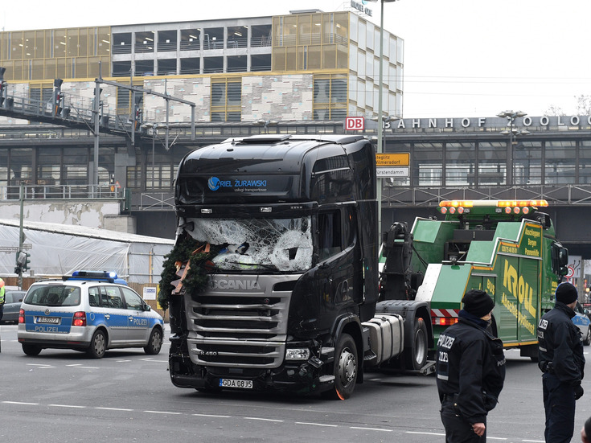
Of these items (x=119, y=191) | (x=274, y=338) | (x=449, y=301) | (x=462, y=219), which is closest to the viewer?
(x=274, y=338)

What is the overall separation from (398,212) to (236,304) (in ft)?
147

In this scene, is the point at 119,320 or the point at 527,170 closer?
the point at 119,320

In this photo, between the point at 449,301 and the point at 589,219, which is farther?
the point at 589,219

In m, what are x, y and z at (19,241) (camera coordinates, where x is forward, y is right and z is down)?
(49.64, -14.19, 1.03)

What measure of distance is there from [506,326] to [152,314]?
8.30 metres

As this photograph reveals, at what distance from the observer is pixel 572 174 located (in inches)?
2979

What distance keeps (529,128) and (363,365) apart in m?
64.4

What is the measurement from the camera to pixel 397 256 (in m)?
17.6

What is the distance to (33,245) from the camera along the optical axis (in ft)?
170

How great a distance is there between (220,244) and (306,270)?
50.9 inches

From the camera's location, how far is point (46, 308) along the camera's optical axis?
1980 cm

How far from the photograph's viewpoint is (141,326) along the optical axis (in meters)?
21.9

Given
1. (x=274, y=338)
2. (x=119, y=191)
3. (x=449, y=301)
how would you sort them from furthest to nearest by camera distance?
(x=119, y=191), (x=449, y=301), (x=274, y=338)

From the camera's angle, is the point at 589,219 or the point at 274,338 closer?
the point at 274,338

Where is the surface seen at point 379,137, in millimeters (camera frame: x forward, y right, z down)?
(33487, 2904, -2878)

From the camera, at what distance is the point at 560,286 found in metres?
8.86

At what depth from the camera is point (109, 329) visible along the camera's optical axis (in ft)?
67.6

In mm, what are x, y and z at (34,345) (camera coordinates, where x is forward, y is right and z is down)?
(20542, -5546, 2637)

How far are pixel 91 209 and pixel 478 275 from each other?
49535 millimetres

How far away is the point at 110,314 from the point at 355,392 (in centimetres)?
754

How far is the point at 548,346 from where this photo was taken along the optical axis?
871 centimetres

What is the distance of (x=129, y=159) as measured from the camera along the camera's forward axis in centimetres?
7894
